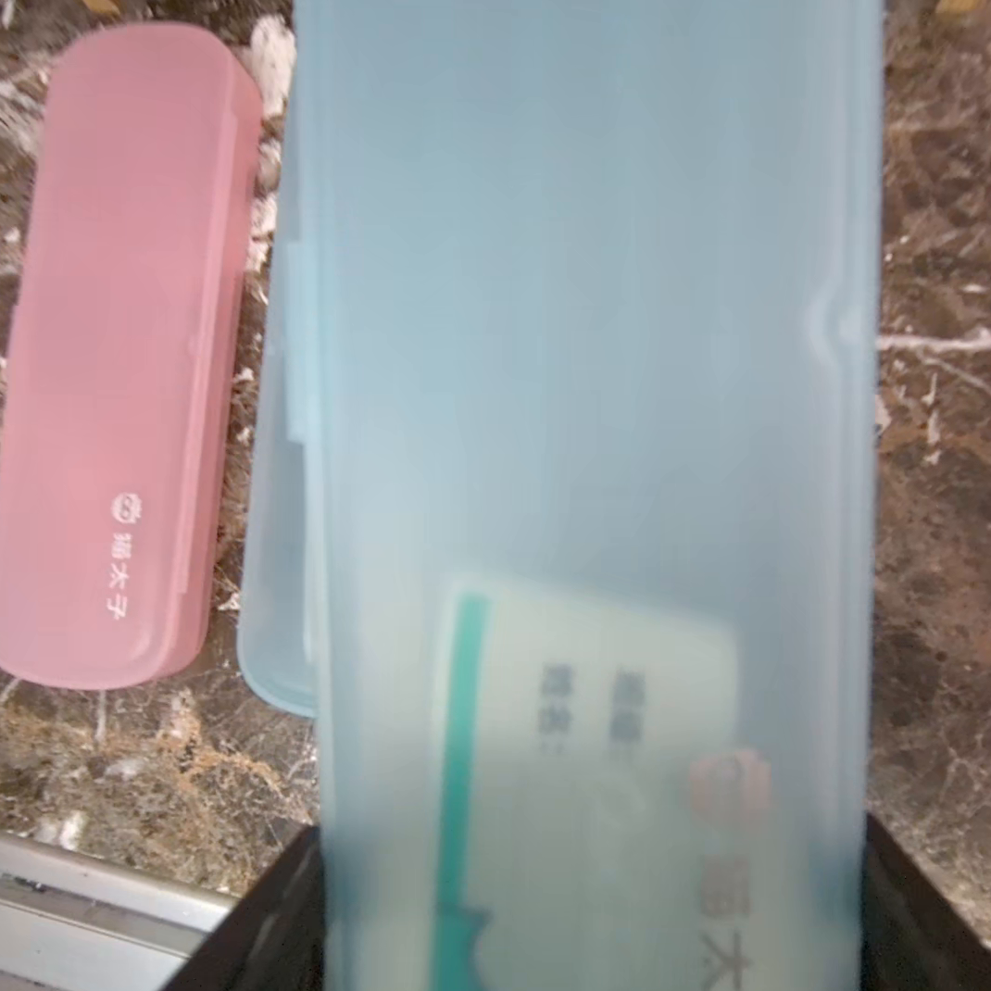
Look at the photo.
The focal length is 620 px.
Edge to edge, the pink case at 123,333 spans 3.1 in.
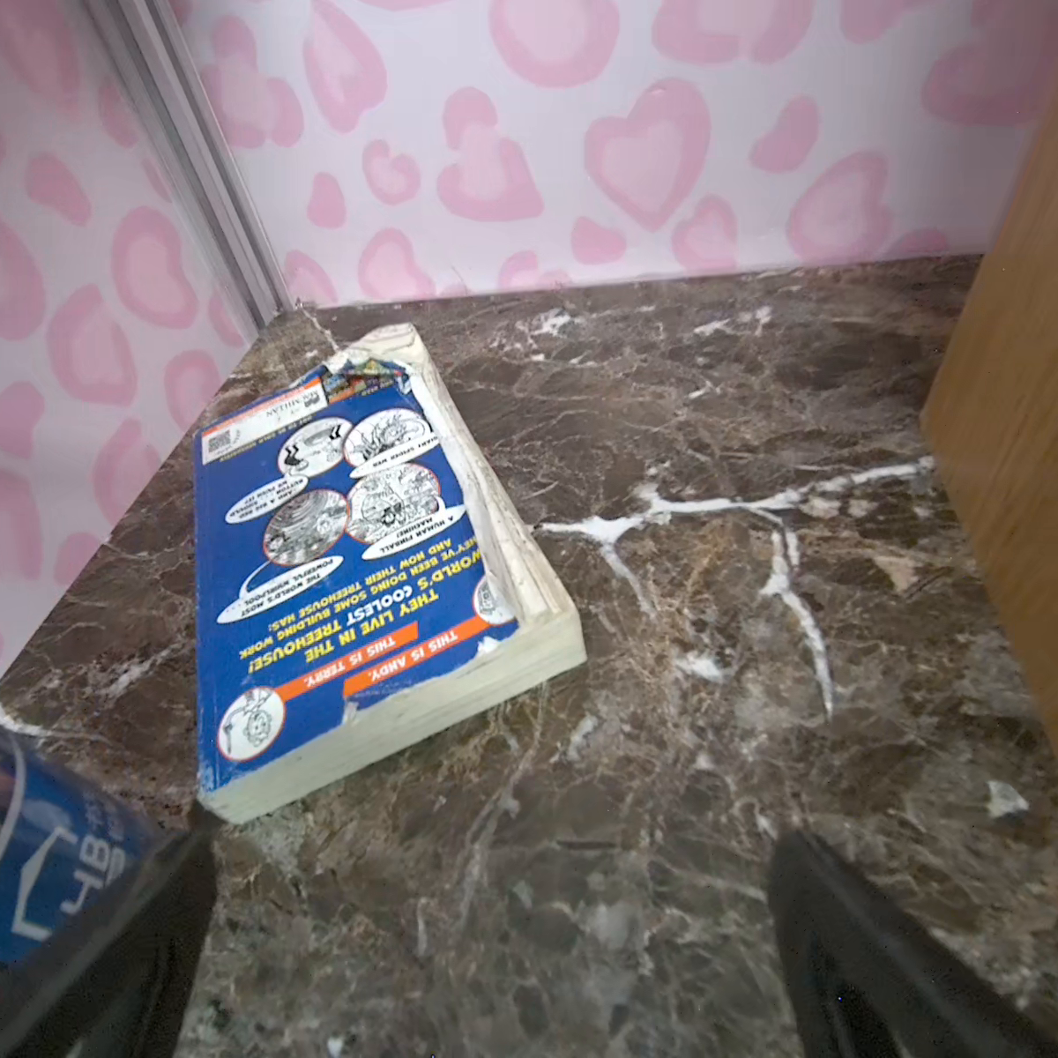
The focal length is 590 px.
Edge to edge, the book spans 4.9 in.
